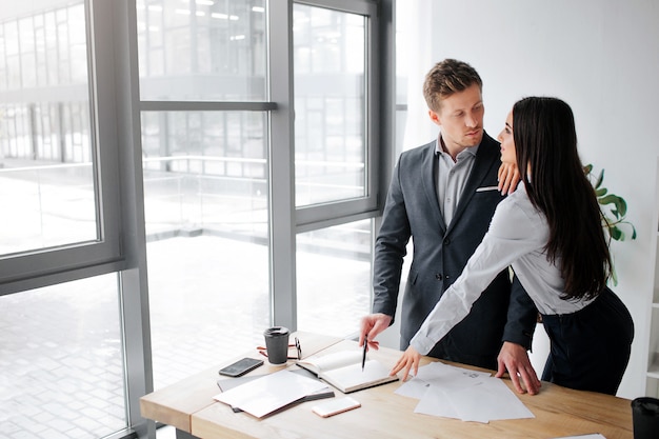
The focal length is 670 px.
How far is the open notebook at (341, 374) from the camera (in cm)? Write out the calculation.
Opposite edges: (297, 363), (397, 379)
True size ≈ 30.4 cm
Apparent size = √((397 − 297)² + (379 − 363)²) = 101 px
Depth = focal length × true size / apparent size = 670 × 30.4 / 101 = 201.7 cm
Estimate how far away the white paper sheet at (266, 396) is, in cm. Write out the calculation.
Opposite edges: (214, 398), (332, 389)
True size ≈ 32.7 cm
Apparent size = √((332 − 214)² + (398 − 389)²) = 118 px
Depth = focal length × true size / apparent size = 670 × 32.7 / 118 = 185.7 cm
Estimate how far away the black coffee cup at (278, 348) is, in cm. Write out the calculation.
Opposite edges: (276, 326), (276, 364)
True size ≈ 12.0 cm
Apparent size = 364 − 326 = 38 px
Depth = focal length × true size / apparent size = 670 × 12.0 / 38 = 211.6 cm
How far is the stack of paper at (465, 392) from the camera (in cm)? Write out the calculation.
Opposite edges: (395, 391), (534, 415)
True size ≈ 38.4 cm
Apparent size = √((534 − 395)² + (415 − 391)²) = 141 px
Depth = focal length × true size / apparent size = 670 × 38.4 / 141 = 182.5 cm
